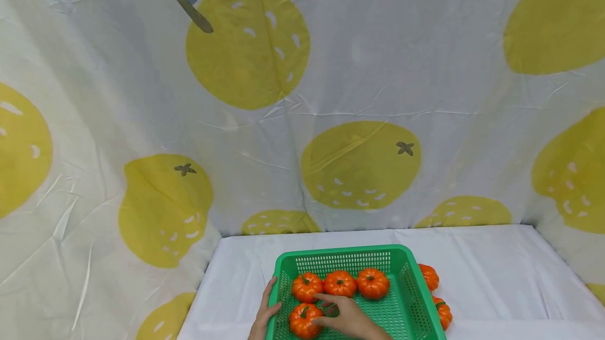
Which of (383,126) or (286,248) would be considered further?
(286,248)

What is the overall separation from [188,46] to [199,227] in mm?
536

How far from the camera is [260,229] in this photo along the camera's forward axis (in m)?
0.858

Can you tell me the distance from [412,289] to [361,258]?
0.181m

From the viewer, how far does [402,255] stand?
60.9 centimetres

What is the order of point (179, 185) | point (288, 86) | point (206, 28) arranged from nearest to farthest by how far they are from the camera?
point (206, 28)
point (288, 86)
point (179, 185)

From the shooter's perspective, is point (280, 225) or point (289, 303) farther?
point (280, 225)

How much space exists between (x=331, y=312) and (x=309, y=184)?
35.4 centimetres

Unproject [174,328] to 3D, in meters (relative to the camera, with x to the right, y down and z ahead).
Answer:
(-0.316, 0.435, 0.621)

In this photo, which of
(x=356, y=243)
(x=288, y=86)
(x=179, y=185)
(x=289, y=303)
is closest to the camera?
(x=288, y=86)

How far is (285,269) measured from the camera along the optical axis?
2.113 ft

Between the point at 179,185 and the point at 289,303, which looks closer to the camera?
the point at 289,303

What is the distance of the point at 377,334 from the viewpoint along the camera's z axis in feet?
1.399

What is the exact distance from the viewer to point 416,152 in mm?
637

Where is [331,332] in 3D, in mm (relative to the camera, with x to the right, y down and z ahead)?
(66, 420, 571)

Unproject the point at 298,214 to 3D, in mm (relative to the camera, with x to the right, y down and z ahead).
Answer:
(-13, 159, 803)

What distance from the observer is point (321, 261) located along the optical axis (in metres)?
0.722

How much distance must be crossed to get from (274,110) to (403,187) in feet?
1.383

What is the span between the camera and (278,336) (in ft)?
1.706

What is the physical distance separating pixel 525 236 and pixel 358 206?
1.577ft

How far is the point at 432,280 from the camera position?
58.0cm

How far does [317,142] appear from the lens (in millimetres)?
629

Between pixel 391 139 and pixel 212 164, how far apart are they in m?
0.472
